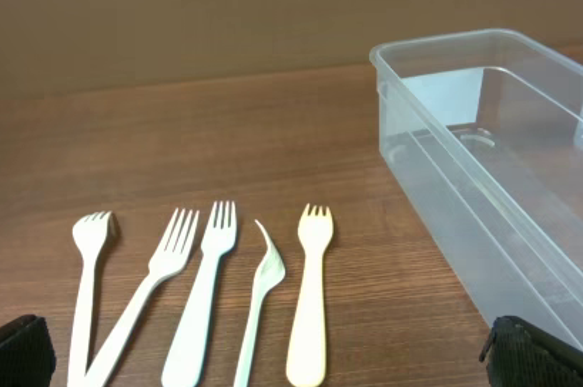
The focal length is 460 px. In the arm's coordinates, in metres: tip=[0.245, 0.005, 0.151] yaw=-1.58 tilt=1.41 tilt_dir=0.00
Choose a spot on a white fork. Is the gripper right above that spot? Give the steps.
White fork: pixel (181, 373)
Spot straight below the gripper: below the image
Offset right in the image ≈ -0.066 m
Offset up in the image ≈ 0.092 m
Image right, in the arm's axes = (cos(yaw), sin(yaw)) = (cos(-1.58), sin(-1.58)) = (-0.009, -1.000)
Image up, in the arm's axes = (-sin(yaw), cos(yaw)) = (1.000, -0.009)
Move = offset right * image right + offset up * image up = -0.066 * (-0.009, -1.000) + 0.092 * (1.000, -0.009) = (0.093, 0.065) m
Target = tip + move = (0.245, 0.005) + (0.093, 0.065) = (0.338, 0.070) m
Length of the move = sqrt(0.093^2 + 0.065^2) = 0.113 m
Lined up (within 0.02 m)? 0.113 >= 0.02, so no
